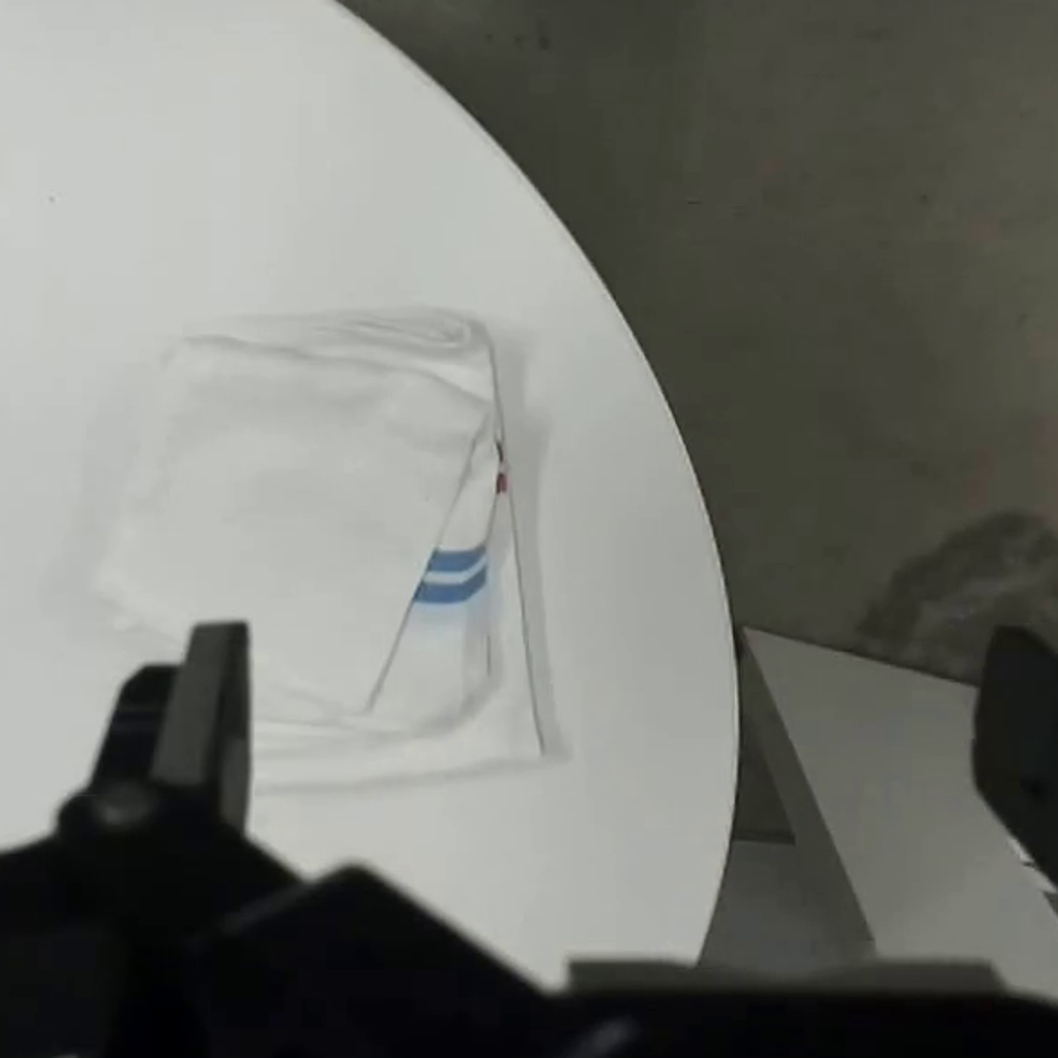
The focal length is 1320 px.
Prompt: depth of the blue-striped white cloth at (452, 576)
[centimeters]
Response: 63.4

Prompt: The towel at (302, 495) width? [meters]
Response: 0.215

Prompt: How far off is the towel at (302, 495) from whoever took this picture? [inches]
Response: 24.7

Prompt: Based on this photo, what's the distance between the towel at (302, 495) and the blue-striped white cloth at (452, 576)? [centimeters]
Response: 8.2

